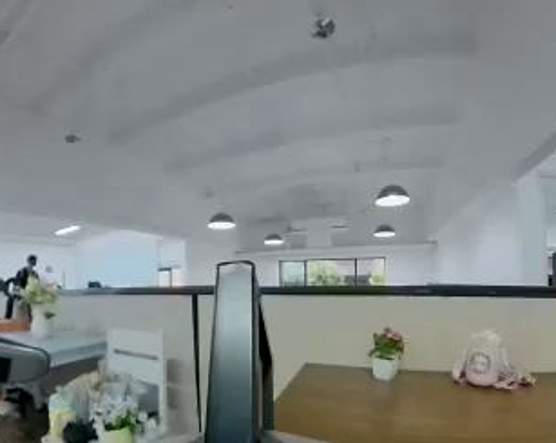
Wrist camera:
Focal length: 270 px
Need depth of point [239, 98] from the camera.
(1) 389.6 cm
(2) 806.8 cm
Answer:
1
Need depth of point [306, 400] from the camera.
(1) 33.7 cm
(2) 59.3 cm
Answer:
2
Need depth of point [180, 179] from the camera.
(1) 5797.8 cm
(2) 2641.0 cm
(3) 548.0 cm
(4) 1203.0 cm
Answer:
3
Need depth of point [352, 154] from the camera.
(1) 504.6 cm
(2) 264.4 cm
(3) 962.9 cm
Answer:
1
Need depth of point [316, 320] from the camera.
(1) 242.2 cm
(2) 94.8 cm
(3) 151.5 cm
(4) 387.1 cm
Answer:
2
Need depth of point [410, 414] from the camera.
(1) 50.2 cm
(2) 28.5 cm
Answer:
1
